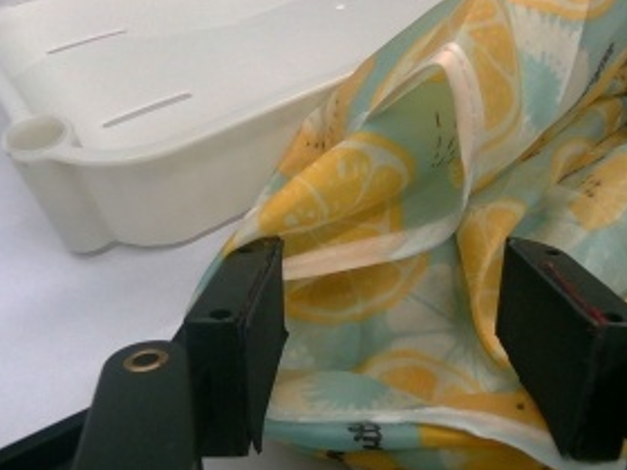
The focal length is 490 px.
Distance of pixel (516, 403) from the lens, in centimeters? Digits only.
7.6
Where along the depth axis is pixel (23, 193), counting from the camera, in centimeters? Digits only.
16.2
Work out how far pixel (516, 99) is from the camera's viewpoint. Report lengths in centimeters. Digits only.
10.0
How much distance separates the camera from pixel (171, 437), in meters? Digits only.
0.049
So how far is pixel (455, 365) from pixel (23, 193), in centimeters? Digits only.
14.4
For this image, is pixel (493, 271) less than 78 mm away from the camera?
nope
